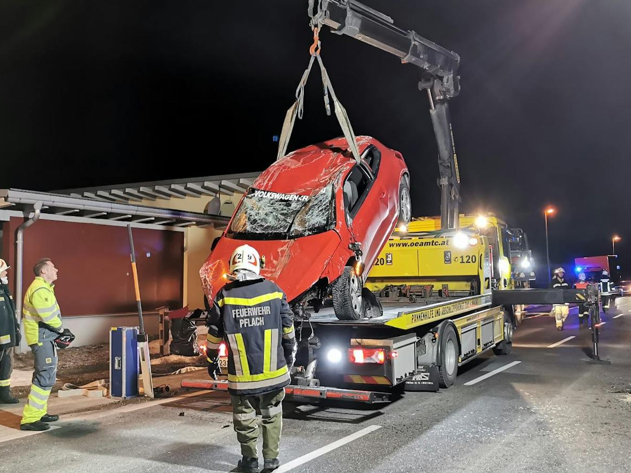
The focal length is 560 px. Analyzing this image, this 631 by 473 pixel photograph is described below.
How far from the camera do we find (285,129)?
8.17 meters

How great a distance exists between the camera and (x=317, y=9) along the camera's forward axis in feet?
26.3

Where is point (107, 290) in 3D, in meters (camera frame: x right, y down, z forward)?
(-5.12, 1.32, 13.69)

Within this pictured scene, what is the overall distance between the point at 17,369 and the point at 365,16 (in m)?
8.21

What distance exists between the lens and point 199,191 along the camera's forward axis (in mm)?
18702

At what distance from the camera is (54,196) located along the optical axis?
36.9 ft

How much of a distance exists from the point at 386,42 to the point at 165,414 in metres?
6.86

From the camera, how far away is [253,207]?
7578mm

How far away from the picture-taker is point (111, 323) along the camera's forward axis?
1354cm

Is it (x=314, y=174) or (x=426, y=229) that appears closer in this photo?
(x=314, y=174)

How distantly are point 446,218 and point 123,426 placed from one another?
764 cm

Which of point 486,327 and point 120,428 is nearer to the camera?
point 120,428

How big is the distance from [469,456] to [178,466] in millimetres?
2574

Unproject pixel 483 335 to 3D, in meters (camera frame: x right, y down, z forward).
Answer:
(2.98, 1.76, 10.02)

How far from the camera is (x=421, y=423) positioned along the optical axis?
20.5 ft

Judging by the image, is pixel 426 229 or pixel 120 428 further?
pixel 426 229

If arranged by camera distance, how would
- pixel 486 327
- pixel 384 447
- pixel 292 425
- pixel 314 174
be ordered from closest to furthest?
1. pixel 384 447
2. pixel 292 425
3. pixel 314 174
4. pixel 486 327

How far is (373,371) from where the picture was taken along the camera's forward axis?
6.42 meters

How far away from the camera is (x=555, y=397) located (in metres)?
7.53

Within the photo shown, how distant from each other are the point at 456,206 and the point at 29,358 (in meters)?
9.14

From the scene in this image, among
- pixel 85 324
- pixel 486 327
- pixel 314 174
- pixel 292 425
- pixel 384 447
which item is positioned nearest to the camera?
pixel 384 447

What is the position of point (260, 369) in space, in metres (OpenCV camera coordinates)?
(-0.45, 1.08, 4.53)

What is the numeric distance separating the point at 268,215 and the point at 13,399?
168 inches
